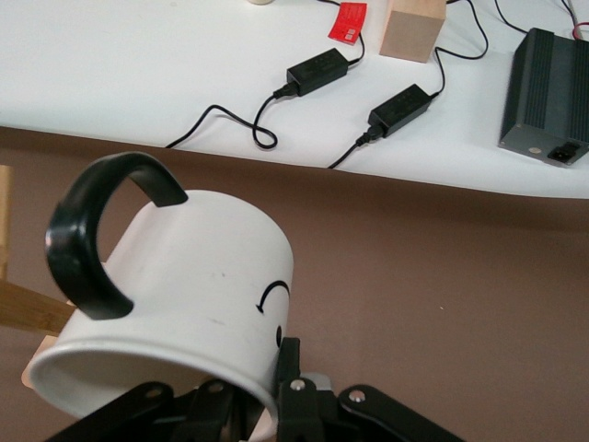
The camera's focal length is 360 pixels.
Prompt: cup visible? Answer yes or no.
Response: yes

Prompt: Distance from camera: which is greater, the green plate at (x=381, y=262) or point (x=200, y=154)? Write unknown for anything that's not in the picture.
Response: unknown

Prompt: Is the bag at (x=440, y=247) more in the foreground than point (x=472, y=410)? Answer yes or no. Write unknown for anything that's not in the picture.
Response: unknown

